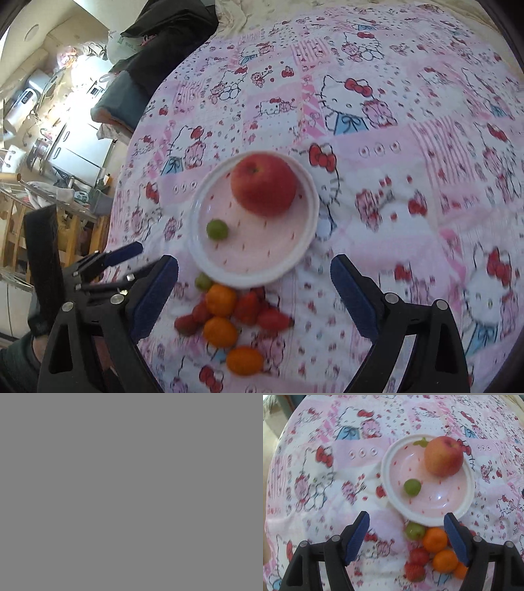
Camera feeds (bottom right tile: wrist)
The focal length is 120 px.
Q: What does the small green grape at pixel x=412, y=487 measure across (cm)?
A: Approximately 3.0 cm
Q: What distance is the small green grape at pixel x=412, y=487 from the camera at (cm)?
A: Approximately 21.2 cm
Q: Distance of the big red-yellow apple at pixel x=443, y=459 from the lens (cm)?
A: Approximately 20.6 cm
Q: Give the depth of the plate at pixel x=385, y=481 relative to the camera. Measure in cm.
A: Approximately 20.9 cm
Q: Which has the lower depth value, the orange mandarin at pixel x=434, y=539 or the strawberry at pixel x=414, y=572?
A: The strawberry
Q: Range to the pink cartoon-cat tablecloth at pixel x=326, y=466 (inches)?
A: Approximately 7.8 in
